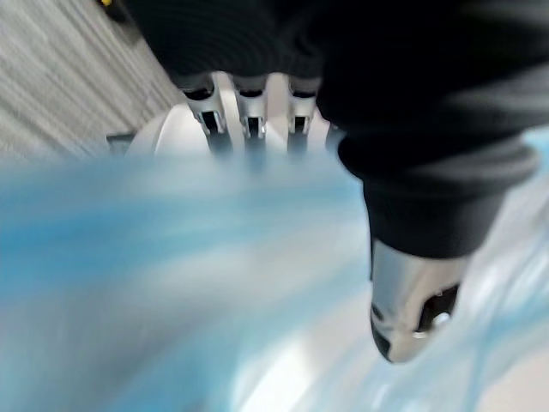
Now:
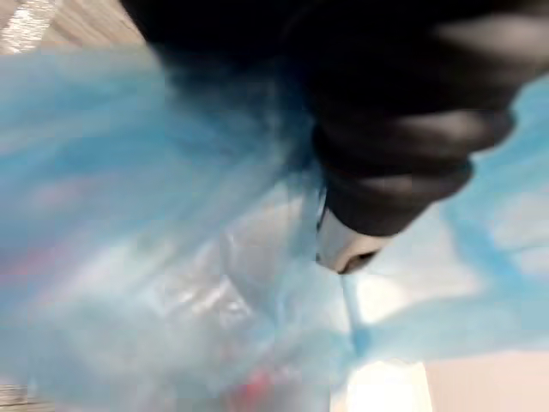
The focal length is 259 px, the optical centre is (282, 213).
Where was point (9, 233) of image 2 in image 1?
out of view
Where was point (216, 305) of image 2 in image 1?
out of view
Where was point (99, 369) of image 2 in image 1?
out of view
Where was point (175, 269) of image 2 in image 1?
out of view
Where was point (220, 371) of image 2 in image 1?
out of view
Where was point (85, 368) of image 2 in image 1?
out of view
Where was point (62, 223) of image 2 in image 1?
out of view
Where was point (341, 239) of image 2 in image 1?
on the gripper
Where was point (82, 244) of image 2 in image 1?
out of view
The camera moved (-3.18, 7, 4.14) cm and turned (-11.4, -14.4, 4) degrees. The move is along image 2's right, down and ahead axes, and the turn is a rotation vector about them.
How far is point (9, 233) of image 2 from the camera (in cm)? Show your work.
Same point in image 1: out of view, so can't triangulate
Estimated depth ≈ 12.0 cm
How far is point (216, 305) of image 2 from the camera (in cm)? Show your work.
Same point in image 1: out of view, so can't triangulate
Estimated depth ≈ 15.2 cm
